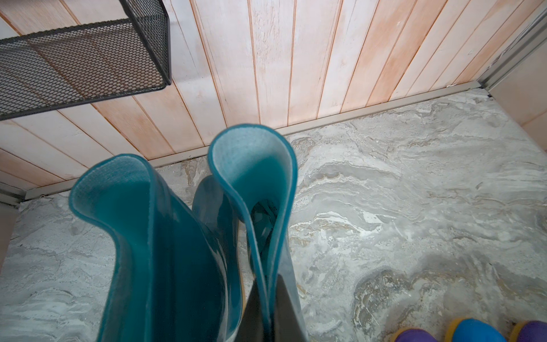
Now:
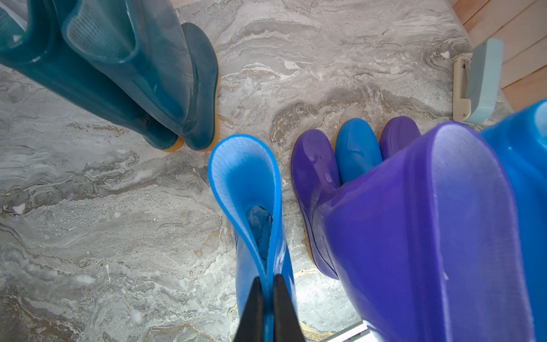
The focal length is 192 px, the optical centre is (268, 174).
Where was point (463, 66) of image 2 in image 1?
out of view
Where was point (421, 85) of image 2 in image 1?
out of view
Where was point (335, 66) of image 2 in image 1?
[425, 224]
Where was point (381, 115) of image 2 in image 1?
[501, 302]
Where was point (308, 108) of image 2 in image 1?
[399, 280]
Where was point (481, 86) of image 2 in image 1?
out of view
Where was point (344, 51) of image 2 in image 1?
[433, 206]
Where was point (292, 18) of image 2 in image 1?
[368, 163]
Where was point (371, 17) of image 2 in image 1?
[459, 167]
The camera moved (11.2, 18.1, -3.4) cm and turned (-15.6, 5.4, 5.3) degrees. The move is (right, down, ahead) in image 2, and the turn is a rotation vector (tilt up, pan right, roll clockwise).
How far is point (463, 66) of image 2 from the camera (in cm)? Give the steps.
In image 1: out of view, so can't triangulate
Depth by eye ≈ 42.1 cm
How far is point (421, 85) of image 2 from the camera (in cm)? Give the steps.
In image 1: out of view, so can't triangulate
Depth by eye ≈ 42.3 cm
